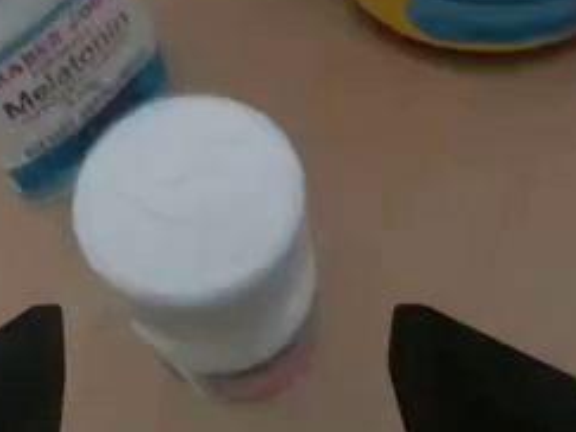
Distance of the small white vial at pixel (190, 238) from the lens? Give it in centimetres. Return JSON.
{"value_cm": 10.4}
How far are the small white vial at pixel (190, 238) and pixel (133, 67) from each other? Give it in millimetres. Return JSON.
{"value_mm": 73}
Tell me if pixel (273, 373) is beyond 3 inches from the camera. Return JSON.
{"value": true}
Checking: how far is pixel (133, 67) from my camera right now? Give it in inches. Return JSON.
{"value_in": 6.5}
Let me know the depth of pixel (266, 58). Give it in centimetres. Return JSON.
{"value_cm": 19.4}
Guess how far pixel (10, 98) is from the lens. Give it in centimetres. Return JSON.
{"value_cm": 14.5}
